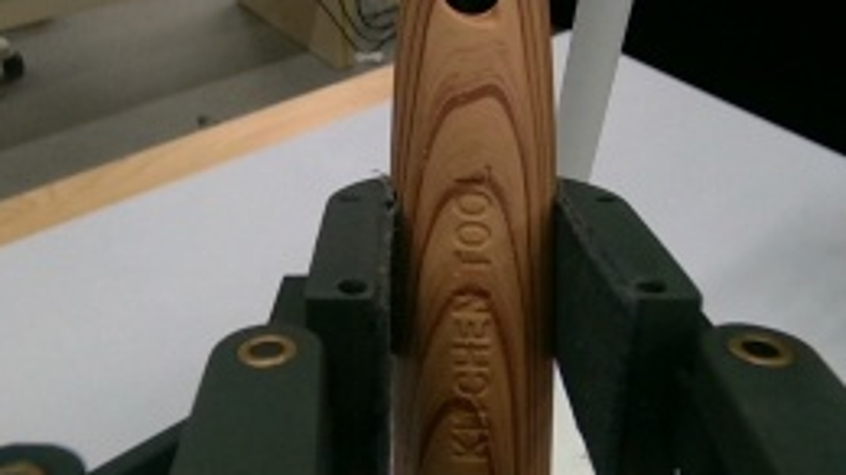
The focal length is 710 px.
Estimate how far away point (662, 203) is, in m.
0.490
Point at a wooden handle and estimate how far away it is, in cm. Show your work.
Pixel: (470, 112)
Endpoints: (398, 201), (551, 201)
Apparent size = 551 - 398 = 153 px
Real size ≈ 2.1 cm
Distance = focal length · real size / apparent size = 710 · 2.1 / 153 = 9.7 cm
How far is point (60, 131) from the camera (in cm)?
162.5
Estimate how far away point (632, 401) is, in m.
0.077
